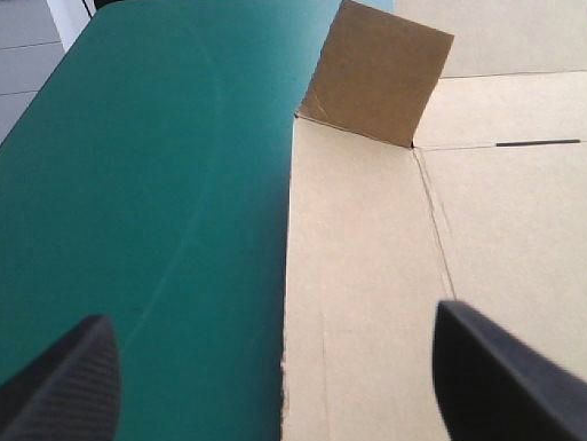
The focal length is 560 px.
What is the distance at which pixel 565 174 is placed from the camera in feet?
1.345

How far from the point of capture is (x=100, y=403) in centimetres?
10.7

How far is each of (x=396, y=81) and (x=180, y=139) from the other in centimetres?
19.0

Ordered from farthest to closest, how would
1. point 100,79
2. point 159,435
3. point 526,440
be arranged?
point 100,79
point 159,435
point 526,440

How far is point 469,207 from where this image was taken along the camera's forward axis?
393 mm

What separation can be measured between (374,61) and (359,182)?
8.7 cm

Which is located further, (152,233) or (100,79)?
(100,79)

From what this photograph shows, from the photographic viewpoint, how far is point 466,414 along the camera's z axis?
106mm

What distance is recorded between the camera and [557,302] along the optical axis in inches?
13.01

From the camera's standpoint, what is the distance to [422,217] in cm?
39.0

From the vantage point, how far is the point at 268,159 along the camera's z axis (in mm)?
451

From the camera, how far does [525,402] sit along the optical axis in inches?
3.29

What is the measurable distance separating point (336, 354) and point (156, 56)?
0.436 m

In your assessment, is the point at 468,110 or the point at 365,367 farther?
the point at 468,110

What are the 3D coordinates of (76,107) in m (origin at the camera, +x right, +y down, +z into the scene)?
(-0.210, -0.110, 0.536)

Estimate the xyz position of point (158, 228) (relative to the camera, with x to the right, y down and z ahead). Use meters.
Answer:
(-0.096, 0.006, 0.400)

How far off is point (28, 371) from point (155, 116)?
44.6 cm

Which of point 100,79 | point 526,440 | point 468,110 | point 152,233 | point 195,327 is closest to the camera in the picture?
point 526,440

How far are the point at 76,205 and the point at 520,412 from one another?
396 millimetres

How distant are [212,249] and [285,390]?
14.1 centimetres

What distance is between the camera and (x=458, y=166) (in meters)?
0.427

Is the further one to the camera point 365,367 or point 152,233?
point 152,233

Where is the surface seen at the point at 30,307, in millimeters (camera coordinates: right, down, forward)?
(-166, 55, 355)
